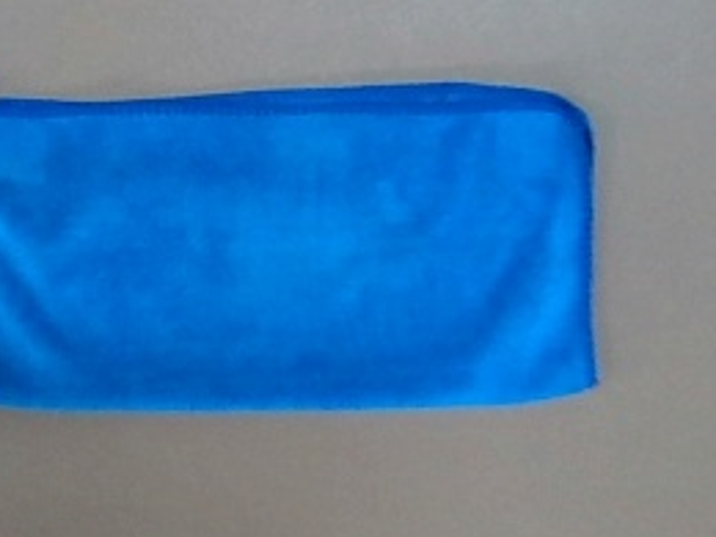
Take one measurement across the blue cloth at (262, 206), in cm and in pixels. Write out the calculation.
Actual span ≈ 15.1 cm
Opposite edges: (262, 92), (262, 408)
Span in the image = 408 − 92 = 316 px
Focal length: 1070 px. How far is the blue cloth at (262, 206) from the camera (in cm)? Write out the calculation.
Distance = focal length × actual span / span in the image = 1070 × 15.1 / 316 = 51.1 cm
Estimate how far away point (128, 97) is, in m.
0.488
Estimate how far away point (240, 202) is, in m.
0.495
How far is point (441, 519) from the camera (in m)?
0.524
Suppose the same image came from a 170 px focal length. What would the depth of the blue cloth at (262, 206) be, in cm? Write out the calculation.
Distance = focal length × actual span / span in the image = 170 × 15.1 / 316 = 8.1 cm
